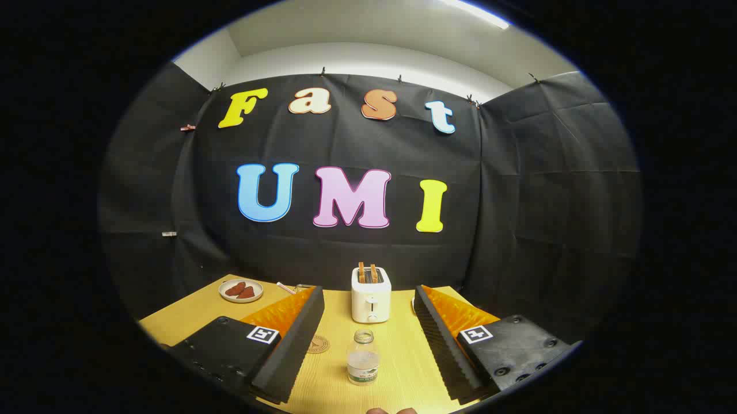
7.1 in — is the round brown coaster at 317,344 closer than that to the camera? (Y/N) N
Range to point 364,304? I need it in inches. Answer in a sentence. The depth is 19.5 in.
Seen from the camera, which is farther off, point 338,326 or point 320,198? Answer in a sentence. Point 320,198 is further away.
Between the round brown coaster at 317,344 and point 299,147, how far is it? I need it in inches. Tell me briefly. Somewhere around 34.6 in.
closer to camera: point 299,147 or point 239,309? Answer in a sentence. That's point 239,309.
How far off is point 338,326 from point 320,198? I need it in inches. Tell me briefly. approx 23.0 in
